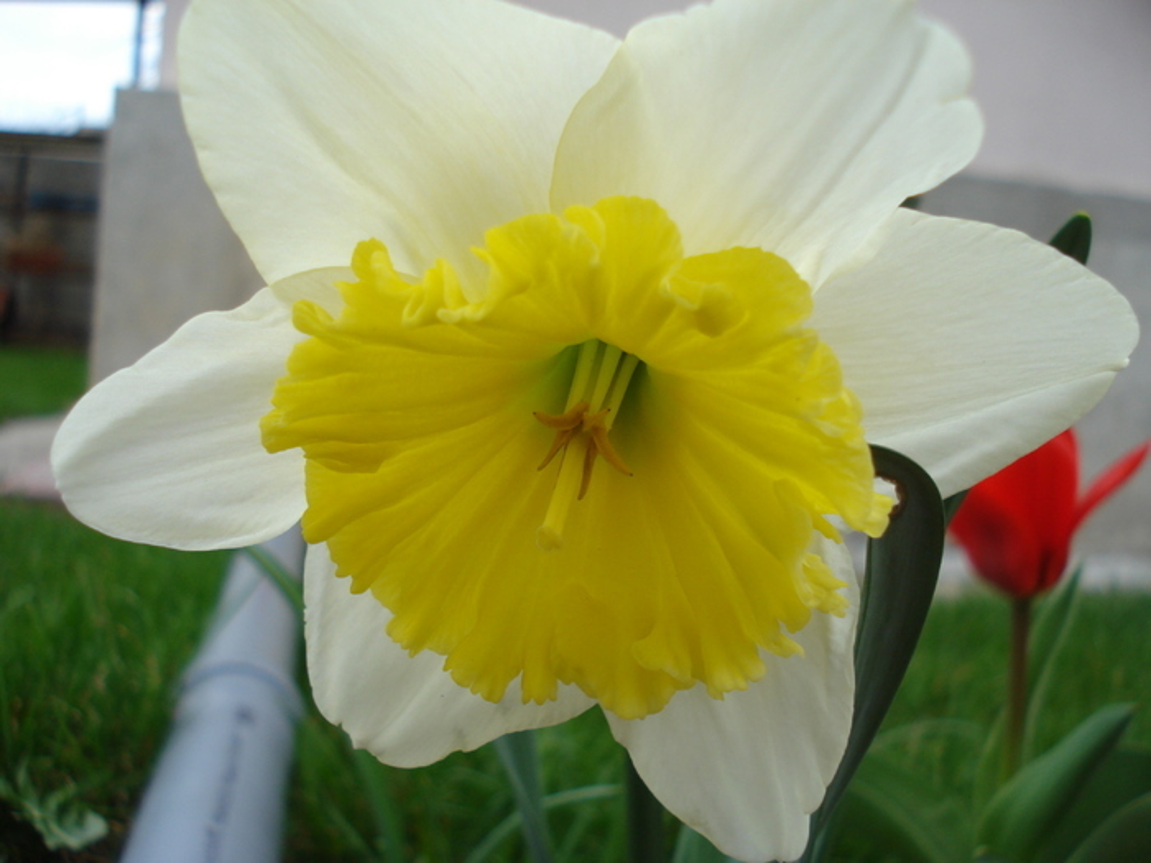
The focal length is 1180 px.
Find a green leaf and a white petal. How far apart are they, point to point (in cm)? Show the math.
Green leaf: pixel (890, 612), depth: about 10.2 cm
White petal: pixel (970, 342), depth: about 10.3 cm
Difference in the image plane: about 2.4 cm
Depth difference = 10.3 - 10.2 = 0.1 cm
Straight-line distance = sqrt(difference in the image plane^2 + depth difference^2) = sqrt(2.4^2 + 0.1^2) = 2.4 cm
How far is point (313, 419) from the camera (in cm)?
10.8
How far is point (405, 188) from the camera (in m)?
0.109
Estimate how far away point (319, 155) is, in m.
0.106
